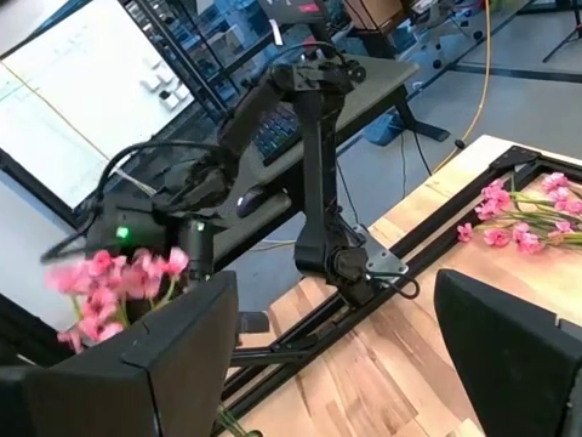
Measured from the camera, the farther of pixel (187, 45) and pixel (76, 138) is pixel (187, 45).
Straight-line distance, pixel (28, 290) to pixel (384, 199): two hundred sixty-seven centimetres.
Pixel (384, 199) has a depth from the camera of two hundred twenty-six centimetres.
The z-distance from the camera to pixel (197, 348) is eight centimetres.
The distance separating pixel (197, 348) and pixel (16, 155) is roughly two hundred ninety-five centimetres.
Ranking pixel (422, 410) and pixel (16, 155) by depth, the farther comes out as pixel (16, 155).
